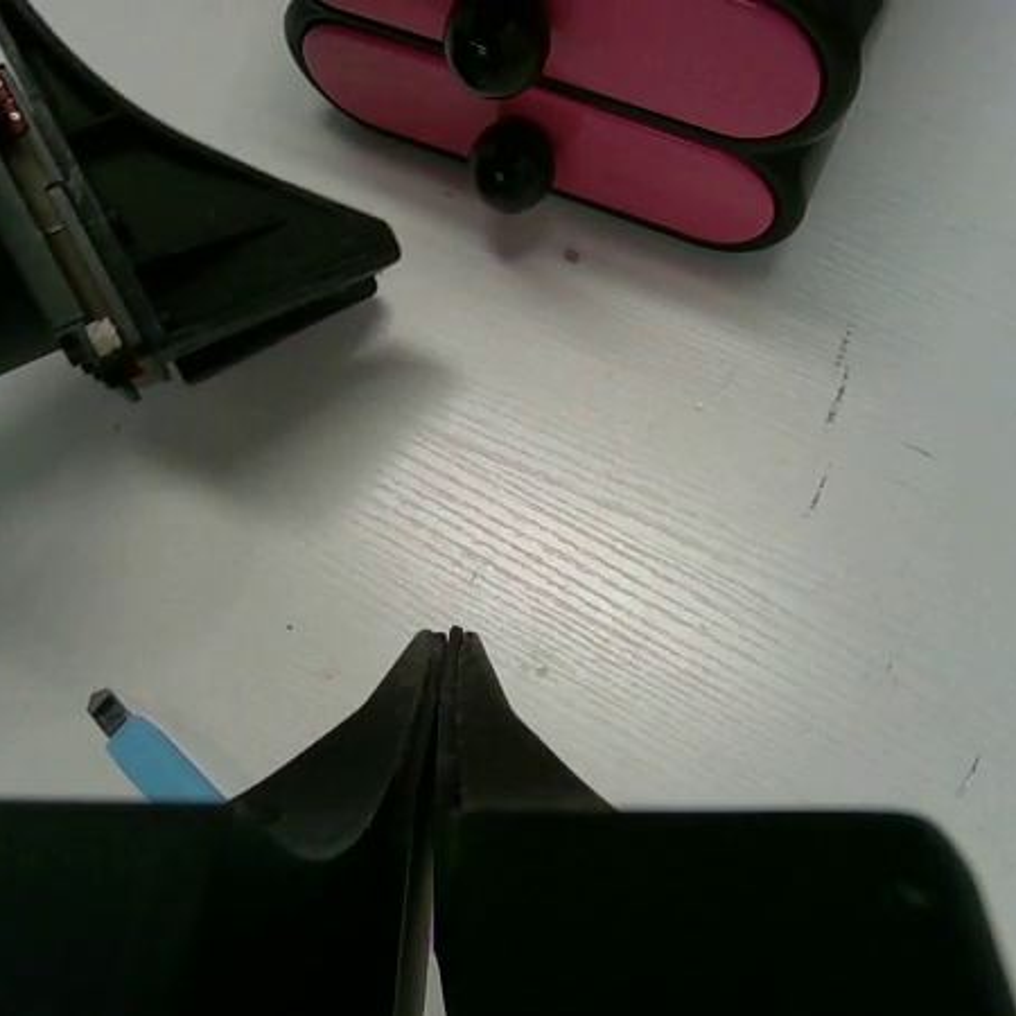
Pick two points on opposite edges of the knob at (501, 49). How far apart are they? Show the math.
Actual span ≈ 2.8 cm
Edge pixels: (448, 49), (547, 49)
Span in pixels = 547 - 448 = 99 px
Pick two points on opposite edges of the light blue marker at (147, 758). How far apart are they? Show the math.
Actual span ≈ 2.0 cm
Edge pixels: (128, 778), (168, 738)
Span in pixels = sqrt((168 - 128)^2 + (778 - 738)^2) = 57 px
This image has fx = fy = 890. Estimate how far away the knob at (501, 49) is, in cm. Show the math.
Distance = focal length * actual span / span in pixels = 890 * 2.8 / 99 = 25.2 cm
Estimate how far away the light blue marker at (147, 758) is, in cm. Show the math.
Distance = focal length * actual span / span in pixels = 890 * 2.0 / 57 = 31.2 cm
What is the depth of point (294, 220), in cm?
26.2
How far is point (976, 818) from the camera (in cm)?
28.2
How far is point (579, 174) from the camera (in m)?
0.316
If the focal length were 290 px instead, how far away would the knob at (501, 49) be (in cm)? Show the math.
Distance = focal length * actual span / span in pixels = 290 * 2.8 / 99 = 8.2 cm
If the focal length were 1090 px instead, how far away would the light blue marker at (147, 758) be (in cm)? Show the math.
Distance = focal length * actual span / span in pixels = 1090 * 2.0 / 57 = 38.2 cm
